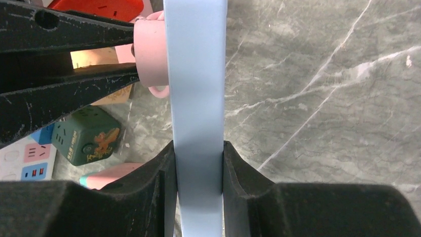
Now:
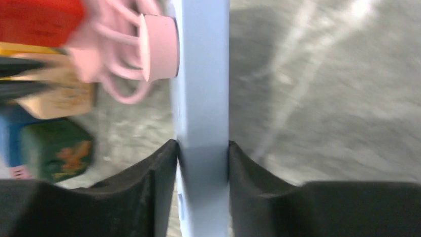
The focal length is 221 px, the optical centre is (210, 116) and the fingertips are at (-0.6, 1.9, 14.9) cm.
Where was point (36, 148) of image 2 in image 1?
[79, 131]
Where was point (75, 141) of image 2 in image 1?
[110, 128]
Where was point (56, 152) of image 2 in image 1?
[94, 135]
